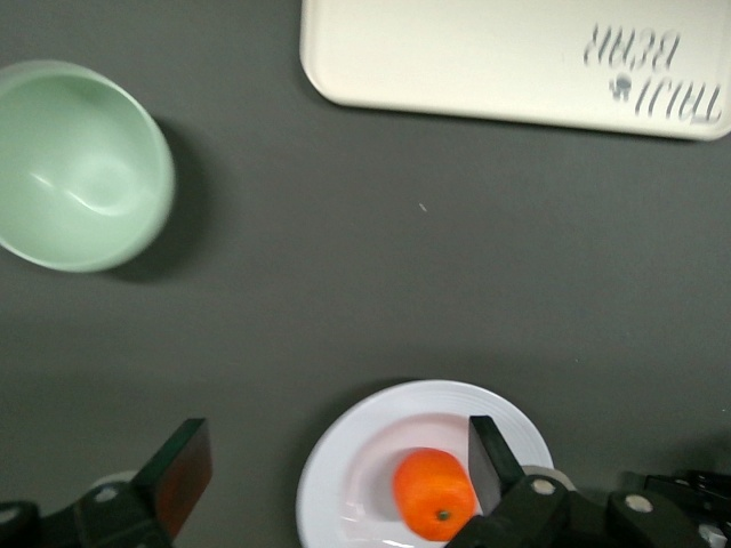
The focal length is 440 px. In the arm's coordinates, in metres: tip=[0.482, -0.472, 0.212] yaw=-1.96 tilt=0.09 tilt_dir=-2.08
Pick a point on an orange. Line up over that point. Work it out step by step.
Orange: pixel (435, 499)
Going straight down, the gripper lands at: (335, 326)
Gap right in the image ≈ 0.074 m
Gap up in the image ≈ -0.127 m
Image right, in the arm's axes = (cos(yaw), sin(yaw)) = (cos(-1.96), sin(-1.96)) = (-0.379, -0.925)
Image up, in the arm's axes = (-sin(yaw), cos(yaw)) = (0.925, -0.379)
Move = gap right × image right + gap up × image up = 0.074 × (-0.379, -0.925) + (-0.127) × (0.925, -0.379) = (-0.146, -0.020) m
New position = tip + move = (0.482, -0.472) + (-0.146, -0.020) = (0.336, -0.492) m
Length of the move = √((-0.146)² + (-0.020)²) = 0.147 m
Lined up before the move (within 0.02 m)? 0.147 ≥ 0.02, so no
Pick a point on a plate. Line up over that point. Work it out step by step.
Plate: pixel (346, 508)
Going straight down, the gripper lands at: (335, 326)
Gap right in the image ≈ 0.005 m
Gap up in the image ≈ -0.158 m
Image right, in the arm's axes = (cos(yaw), sin(yaw)) = (cos(-1.96), sin(-1.96)) = (-0.379, -0.925)
Image up, in the arm's axes = (-sin(yaw), cos(yaw)) = (0.925, -0.379)
Move = gap right × image right + gap up × image up = 0.005 × (-0.379, -0.925) + (-0.158) × (0.925, -0.379) = (-0.148, 0.055) m
New position = tip + move = (0.482, -0.472) + (-0.148, 0.055) = (0.334, -0.417) m
Length of the move = √((-0.148)² + 0.055²) = 0.158 m
Lined up before the move (within 0.02 m)? 0.158 ≥ 0.02, so no
